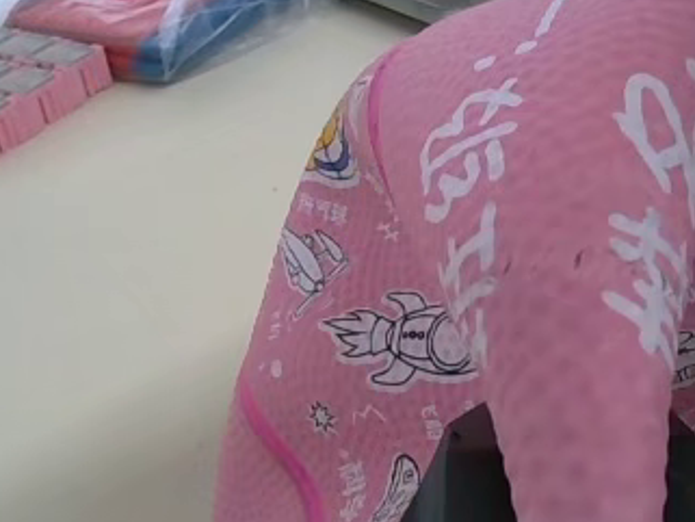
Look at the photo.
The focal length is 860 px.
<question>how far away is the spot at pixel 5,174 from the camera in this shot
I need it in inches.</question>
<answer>That's 15.1in.</answer>
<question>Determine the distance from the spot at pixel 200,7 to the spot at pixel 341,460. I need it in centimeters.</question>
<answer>About 36.8cm.</answer>
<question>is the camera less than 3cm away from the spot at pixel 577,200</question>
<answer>no</answer>
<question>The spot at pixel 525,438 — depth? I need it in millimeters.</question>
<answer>About 61mm from the camera.</answer>
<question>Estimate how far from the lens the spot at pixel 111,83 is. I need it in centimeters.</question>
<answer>Depth: 45.4cm.</answer>
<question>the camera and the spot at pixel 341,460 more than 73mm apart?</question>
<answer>yes</answer>
